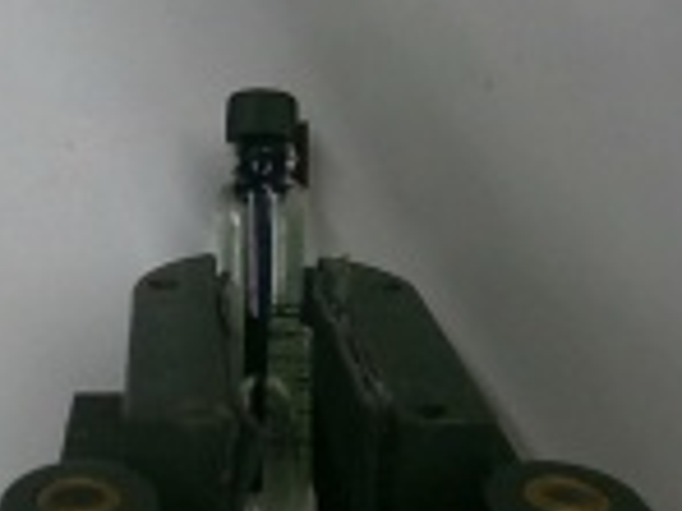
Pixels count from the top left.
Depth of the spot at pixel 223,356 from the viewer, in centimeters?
roughly 8.1 centimeters

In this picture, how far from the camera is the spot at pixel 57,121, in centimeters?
roughly 11.8 centimeters

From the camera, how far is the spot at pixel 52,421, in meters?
roughly 0.110 meters

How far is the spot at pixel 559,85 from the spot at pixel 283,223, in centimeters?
roughly 5.2 centimeters

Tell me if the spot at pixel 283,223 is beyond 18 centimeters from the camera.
no

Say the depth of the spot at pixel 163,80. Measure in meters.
roughly 0.121 meters

